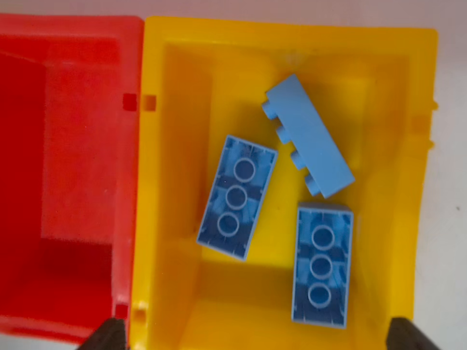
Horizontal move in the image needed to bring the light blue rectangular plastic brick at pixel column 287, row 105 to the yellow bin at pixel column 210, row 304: left.
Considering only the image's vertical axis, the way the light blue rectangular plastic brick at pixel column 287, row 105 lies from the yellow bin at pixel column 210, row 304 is up.
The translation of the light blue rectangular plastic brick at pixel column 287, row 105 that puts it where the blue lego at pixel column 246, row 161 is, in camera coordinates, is 0.9 in left, 1.1 in down and 0.6 in forward.
